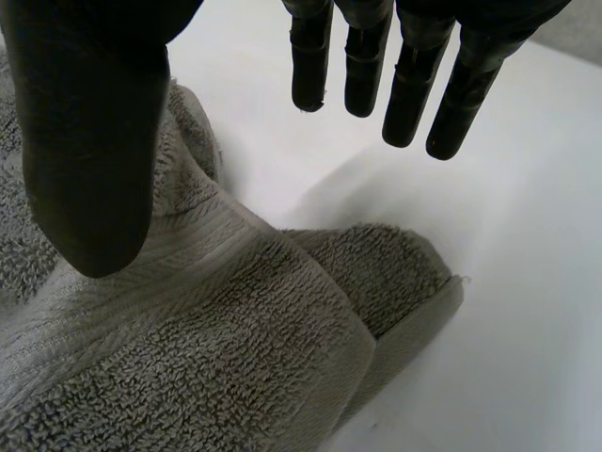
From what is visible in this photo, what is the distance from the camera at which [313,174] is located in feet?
0.859

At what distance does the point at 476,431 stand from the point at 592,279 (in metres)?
0.131

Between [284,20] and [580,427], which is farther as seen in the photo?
[284,20]

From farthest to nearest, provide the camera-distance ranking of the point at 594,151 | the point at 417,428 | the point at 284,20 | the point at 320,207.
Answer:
the point at 284,20 → the point at 594,151 → the point at 320,207 → the point at 417,428

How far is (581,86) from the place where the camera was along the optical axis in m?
0.424

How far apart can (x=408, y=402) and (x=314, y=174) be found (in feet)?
0.509

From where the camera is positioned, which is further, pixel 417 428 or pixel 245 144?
pixel 245 144

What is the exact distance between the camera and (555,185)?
0.284 m

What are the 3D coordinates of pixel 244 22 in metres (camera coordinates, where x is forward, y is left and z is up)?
(0.427, 0.062, 0.232)

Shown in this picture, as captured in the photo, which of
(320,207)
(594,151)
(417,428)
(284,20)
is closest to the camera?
(417,428)

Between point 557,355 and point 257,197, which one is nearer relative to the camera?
point 557,355

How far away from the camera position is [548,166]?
0.992 feet

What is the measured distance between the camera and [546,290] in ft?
0.696

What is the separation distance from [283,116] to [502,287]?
0.670 feet

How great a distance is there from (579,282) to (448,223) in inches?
3.22

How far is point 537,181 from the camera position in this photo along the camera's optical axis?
0.285 m

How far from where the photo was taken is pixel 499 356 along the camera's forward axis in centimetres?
18.3

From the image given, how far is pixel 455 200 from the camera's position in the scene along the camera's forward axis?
259 mm

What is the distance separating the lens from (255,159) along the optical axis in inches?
10.53

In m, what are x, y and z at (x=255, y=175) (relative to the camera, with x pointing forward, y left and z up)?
(0.256, 0.029, 0.033)

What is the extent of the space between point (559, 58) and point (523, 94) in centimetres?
14.8

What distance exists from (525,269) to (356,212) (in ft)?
0.349

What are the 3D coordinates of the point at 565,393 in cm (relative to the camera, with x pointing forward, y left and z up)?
(17.6, -12.9, -8.2)
